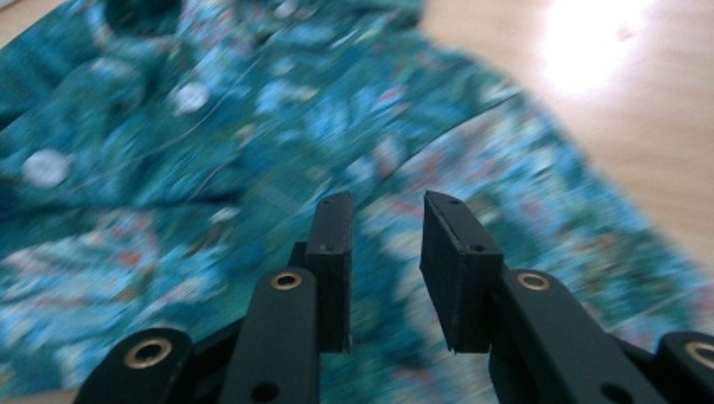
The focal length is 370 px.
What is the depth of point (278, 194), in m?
0.168
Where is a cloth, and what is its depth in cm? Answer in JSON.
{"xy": [199, 113], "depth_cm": 18.0}
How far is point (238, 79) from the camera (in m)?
0.191
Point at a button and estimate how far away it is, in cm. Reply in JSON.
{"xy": [46, 167], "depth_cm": 16.1}
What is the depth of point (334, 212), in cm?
9.6
